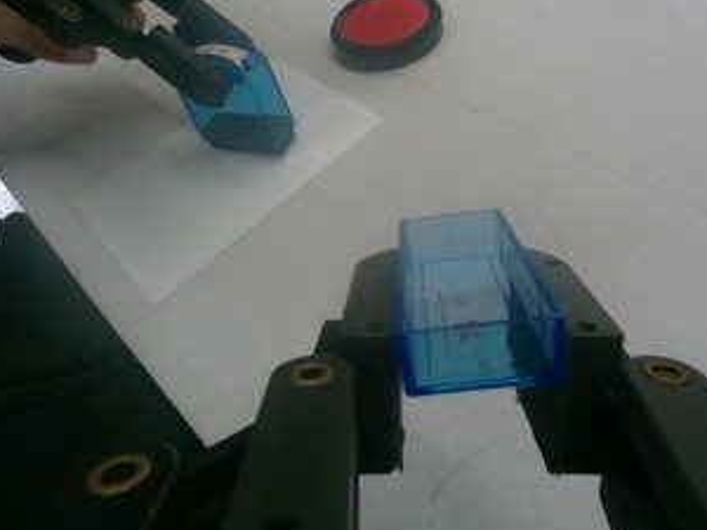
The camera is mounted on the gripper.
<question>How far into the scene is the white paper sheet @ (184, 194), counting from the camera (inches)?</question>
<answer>Maybe 11.2 in.</answer>
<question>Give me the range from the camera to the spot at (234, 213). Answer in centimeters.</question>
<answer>Estimated at 26.5 cm.</answer>
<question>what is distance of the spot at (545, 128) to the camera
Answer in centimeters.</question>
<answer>Roughly 24.2 cm.</answer>
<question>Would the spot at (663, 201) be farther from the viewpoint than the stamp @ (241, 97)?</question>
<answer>no</answer>
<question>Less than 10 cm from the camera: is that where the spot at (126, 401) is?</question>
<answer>no</answer>
